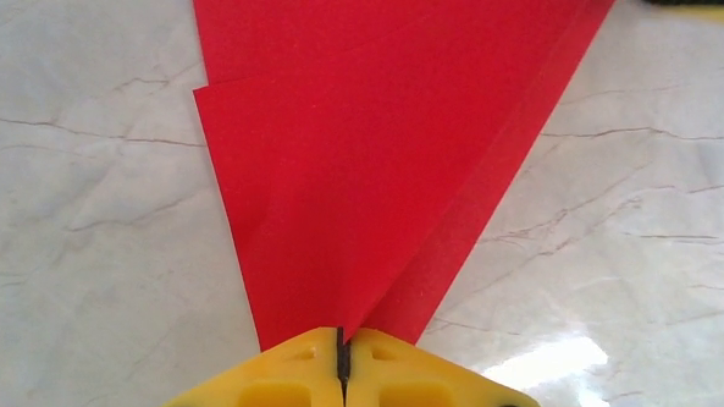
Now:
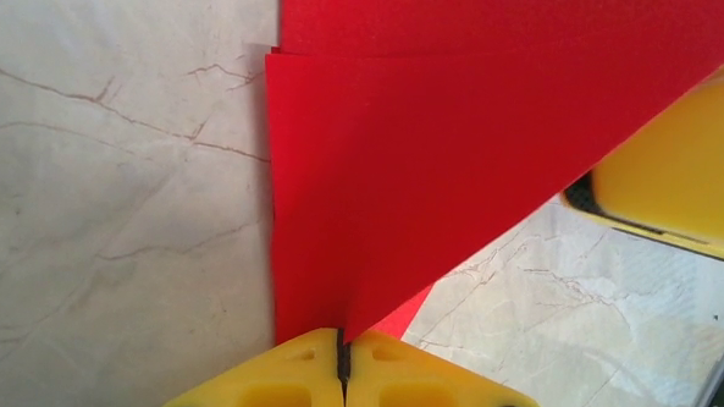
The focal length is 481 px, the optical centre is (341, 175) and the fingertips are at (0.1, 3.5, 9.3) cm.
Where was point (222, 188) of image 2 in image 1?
[154, 173]
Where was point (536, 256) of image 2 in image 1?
[671, 215]
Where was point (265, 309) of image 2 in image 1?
[211, 272]
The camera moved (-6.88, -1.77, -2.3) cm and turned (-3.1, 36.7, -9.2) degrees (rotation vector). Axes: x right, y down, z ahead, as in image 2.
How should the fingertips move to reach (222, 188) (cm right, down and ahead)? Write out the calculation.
Same point in image 1: (154, 173)
Lens distortion: small
Corrected for the turn = (154, 173) rotated by (3.1, -36.7, 9.2) degrees = (-418, 43)
Shift in x = -418 - 222 = -640 px
Pixels from centre = -418 - 341 = -759 px
Depth = (focal length * move right - pixels from centre * move ahead) / shift = (481 * (-6.88) - (-759) * (-2.3)) / (-640) = (-3309.28 - 1745.7) / (-640) = -5054.98 / (-640) = 7.9 cm
Right of the camera = (x - centre x) * depth / focal length = (222 - 341) * 7.9 / 481 = -2.0 cm
Down from the camera = (y - centre y) * depth / focal length = (188 - 175) * 7.9 / 481 = 0.2 cm
Offset = (right, down, depth) - fingertips = (-2.0, 0.2, 7.9) - (0.1, 3.5, 9.3) = (-2.1, -3.3, -1.4) cm
If I closed now, would that point be between the fingertips? no
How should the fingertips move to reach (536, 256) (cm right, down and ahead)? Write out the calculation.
Same point in image 1: (671, 215)
Lens distortion: small
Corrected for the turn = (671, 215) rotated by (3.1, -36.7, 9.2) degrees = (316, 204)
Shift in x = 316 - 536 = -220 px
Pixels from centre = 316 - 341 = -25 px
Depth = (focal length * move right - pixels from centre * move ahead) / shift = (481 * (-6.88) - (-25) * (-2.3)) / (-220) = (-3309.28 - 57.5) / (-220) = -3366.78 / (-220) = 15.3 cm
Right of the camera = (x - centre x) * depth / focal length = (536 - 341) * 15.3 / 481 = 6.2 cm
Down from the camera = (y - centre y) * depth / focal length = (256 - 175) * 15.3 / 481 = 2.6 cm
Offset = (right, down, depth) - fingertips = (6.2, 2.6, 15.3) - (0.1, 3.5, 9.3) = (6.1, -0.9, 6.0) cm
If I closed now, would that point be between the fingertips? no
